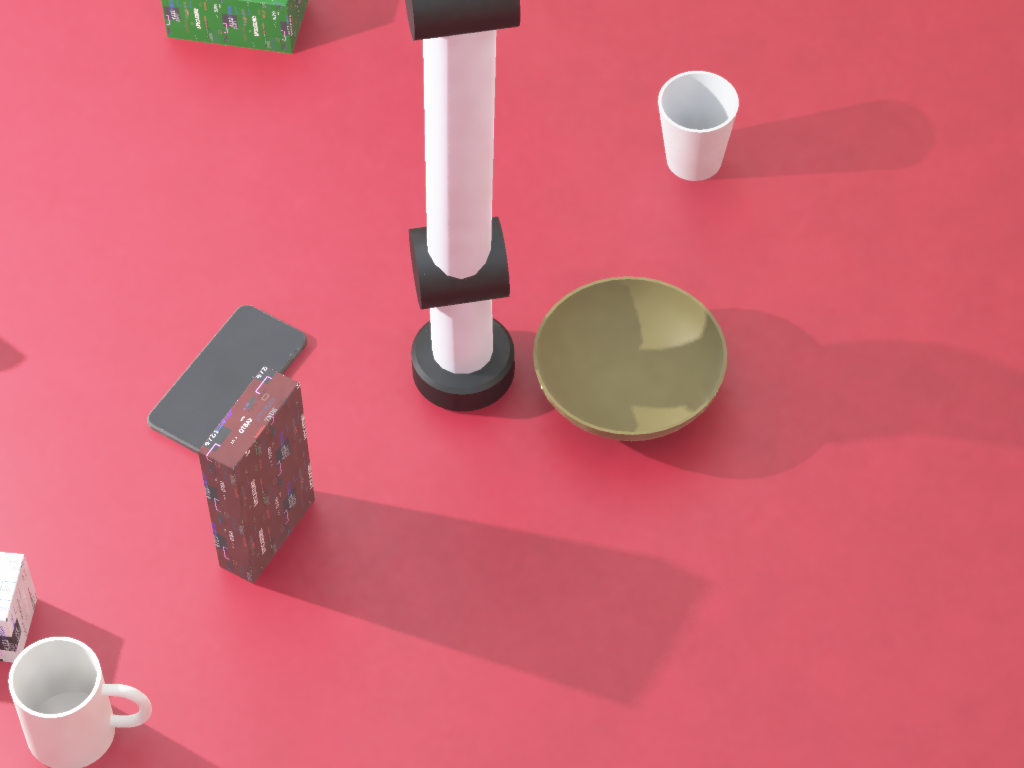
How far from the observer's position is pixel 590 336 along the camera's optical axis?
2.497 meters

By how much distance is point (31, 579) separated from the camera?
7.650ft

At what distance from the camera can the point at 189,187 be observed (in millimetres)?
2615

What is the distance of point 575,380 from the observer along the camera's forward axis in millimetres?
2477

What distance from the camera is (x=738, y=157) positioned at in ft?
8.627

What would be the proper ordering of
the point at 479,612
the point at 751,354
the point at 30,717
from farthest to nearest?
1. the point at 751,354
2. the point at 479,612
3. the point at 30,717

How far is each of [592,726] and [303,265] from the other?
1.794 ft

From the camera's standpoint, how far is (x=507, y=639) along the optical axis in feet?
7.651

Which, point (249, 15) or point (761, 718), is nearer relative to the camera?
point (761, 718)

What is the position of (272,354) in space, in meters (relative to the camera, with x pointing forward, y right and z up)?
(2.493, -0.216, 0.027)

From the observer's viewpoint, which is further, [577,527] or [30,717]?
[577,527]

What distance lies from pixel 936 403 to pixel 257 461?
62.6 cm

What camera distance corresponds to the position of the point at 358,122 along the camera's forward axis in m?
2.659

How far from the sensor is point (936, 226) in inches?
101.57

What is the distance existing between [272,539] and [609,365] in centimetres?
35.3

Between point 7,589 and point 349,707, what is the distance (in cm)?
29.9

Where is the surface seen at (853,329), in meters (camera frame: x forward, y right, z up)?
(2.513, 0.311, 0.050)
